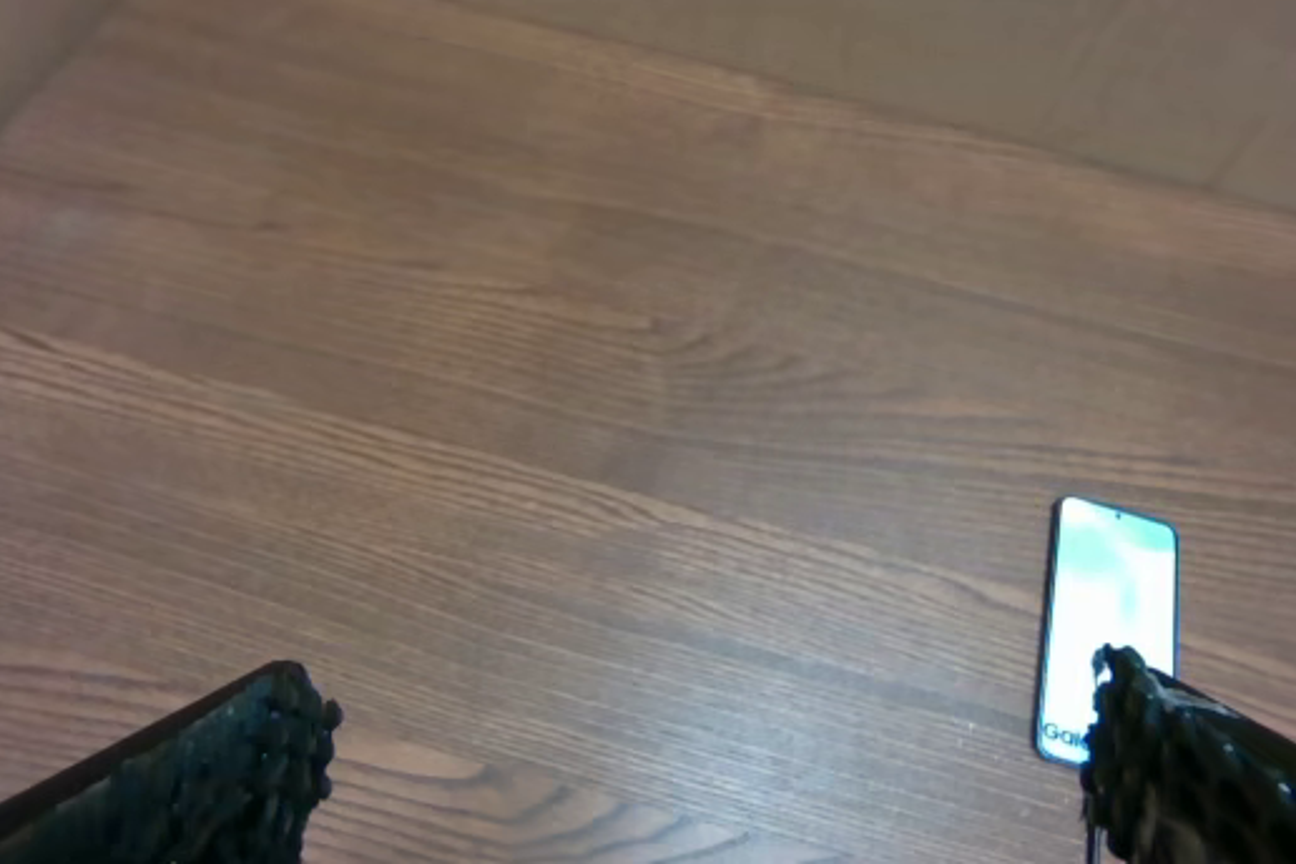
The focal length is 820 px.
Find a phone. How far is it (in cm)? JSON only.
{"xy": [1111, 546], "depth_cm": 49.3}
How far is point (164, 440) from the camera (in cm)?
46.7
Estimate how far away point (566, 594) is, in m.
0.452
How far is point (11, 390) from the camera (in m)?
0.470
